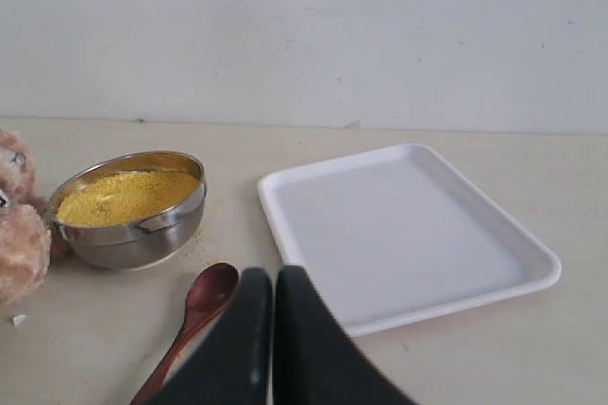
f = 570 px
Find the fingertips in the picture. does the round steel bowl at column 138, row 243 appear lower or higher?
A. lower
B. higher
B. higher
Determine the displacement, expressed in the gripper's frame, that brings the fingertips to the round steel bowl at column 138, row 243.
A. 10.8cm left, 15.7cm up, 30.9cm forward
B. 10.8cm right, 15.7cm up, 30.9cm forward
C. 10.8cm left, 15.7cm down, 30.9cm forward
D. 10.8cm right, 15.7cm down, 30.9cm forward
C. 10.8cm left, 15.7cm down, 30.9cm forward
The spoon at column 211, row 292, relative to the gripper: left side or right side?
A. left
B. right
A. left
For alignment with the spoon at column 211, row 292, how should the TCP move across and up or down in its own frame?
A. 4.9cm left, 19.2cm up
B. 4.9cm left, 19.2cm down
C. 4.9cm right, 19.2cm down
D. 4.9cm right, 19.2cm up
B. 4.9cm left, 19.2cm down
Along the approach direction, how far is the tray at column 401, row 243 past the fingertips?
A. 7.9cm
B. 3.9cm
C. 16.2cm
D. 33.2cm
D. 33.2cm
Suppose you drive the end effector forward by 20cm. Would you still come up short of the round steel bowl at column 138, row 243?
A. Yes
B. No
A. Yes
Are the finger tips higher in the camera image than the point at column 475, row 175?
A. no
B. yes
A. no
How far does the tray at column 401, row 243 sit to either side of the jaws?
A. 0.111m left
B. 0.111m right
B. 0.111m right
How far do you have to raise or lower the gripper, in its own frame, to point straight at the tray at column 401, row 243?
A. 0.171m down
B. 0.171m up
A. 0.171m down
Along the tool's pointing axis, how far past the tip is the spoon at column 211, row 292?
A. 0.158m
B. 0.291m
B. 0.291m
